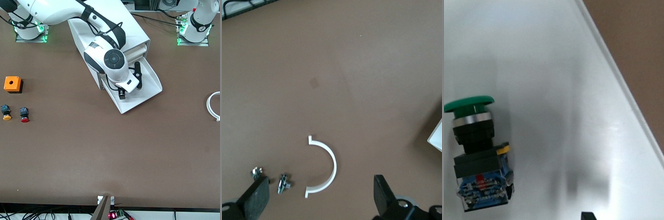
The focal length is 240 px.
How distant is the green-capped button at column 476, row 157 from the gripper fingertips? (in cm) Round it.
5 cm
